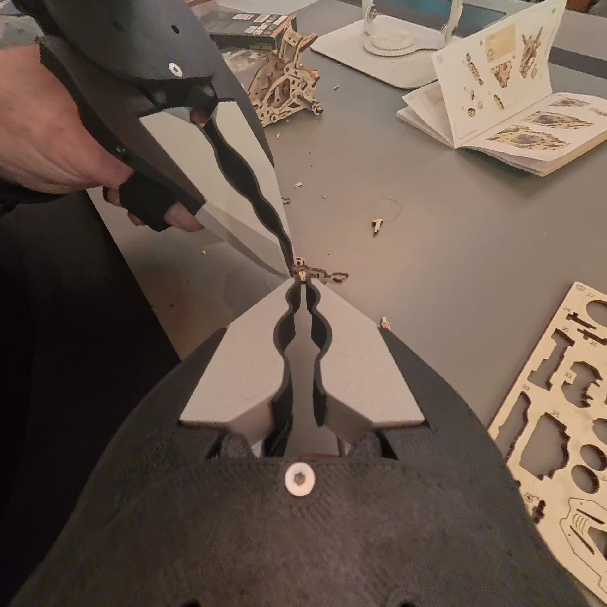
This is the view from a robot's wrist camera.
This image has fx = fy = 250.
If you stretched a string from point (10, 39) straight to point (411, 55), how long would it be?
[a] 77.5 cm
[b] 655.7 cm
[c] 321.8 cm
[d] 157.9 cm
[a]
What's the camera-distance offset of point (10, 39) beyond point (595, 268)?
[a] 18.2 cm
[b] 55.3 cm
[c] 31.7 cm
[c]
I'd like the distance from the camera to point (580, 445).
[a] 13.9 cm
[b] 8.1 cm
[a]
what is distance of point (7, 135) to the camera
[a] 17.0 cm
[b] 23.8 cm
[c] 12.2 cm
[c]
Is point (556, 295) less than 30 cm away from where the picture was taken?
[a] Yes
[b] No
[a]
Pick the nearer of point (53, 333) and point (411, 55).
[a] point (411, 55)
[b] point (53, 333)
[b]
